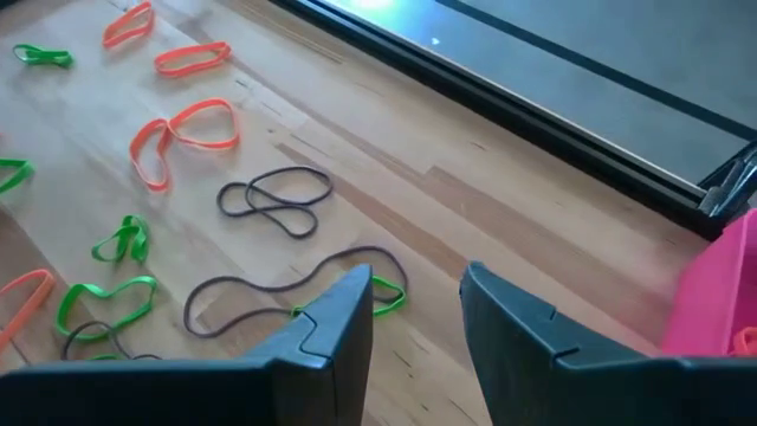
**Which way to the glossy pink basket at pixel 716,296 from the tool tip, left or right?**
right

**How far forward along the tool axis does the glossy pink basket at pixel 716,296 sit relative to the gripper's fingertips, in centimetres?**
7.9

